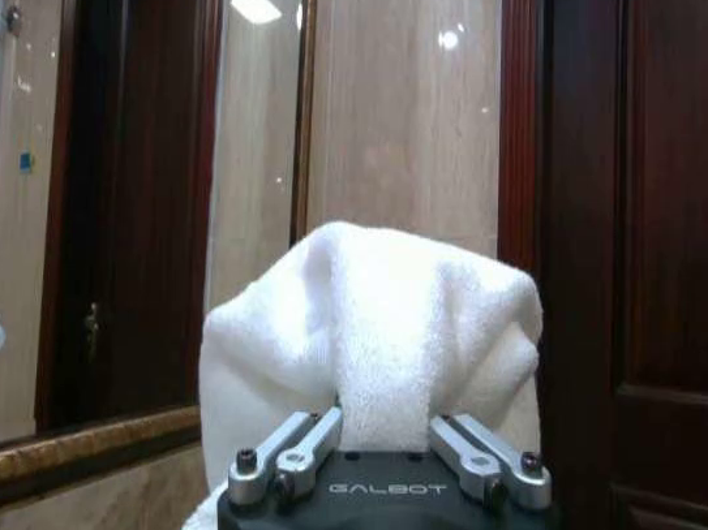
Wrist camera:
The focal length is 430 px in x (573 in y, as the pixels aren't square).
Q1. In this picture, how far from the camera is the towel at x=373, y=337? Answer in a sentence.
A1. The distance from the camera to the towel at x=373, y=337 is 19 centimeters.

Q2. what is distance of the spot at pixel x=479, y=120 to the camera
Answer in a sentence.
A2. The spot at pixel x=479, y=120 has a depth from the camera of 80 centimeters.

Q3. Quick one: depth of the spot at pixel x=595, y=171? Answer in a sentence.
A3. The spot at pixel x=595, y=171 sits 77 centimeters from the camera.

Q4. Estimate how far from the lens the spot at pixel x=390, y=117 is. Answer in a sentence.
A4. The range from the camera to the spot at pixel x=390, y=117 is 88 centimeters.

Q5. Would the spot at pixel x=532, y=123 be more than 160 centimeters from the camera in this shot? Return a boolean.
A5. false

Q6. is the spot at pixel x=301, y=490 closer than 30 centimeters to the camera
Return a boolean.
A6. true

